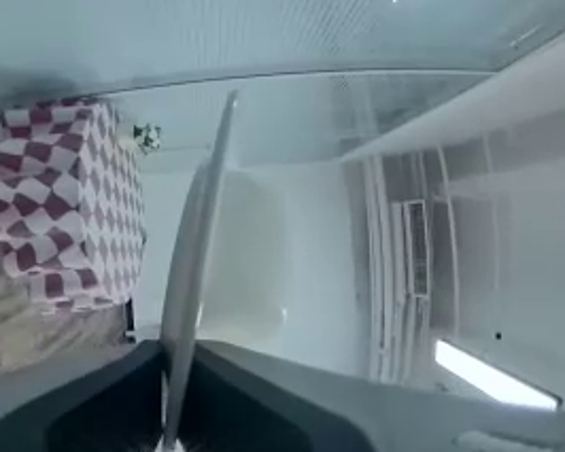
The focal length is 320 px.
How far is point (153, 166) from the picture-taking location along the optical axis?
8.801ft

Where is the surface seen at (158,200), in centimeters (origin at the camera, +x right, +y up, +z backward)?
(-135.6, 27.1, -335.8)

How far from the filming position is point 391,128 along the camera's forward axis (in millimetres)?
2366

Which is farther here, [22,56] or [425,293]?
[425,293]

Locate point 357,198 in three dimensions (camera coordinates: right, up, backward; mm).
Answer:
(896, 317, -3944)

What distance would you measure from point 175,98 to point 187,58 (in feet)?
1.082

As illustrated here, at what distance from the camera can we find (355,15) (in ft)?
2.751

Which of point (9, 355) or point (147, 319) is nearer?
point (9, 355)

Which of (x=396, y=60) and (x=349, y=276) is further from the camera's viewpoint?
(x=349, y=276)

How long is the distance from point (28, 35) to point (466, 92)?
197.1cm

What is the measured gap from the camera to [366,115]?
75.81 inches

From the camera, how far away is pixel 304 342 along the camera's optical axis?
3.894m

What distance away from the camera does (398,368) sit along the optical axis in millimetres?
3596

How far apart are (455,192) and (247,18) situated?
10.077ft

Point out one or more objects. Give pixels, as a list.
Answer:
- plate (194, 251)

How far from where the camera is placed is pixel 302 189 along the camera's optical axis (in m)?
3.749

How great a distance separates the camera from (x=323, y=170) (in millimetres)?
3798

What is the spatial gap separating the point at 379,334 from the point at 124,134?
3451 millimetres
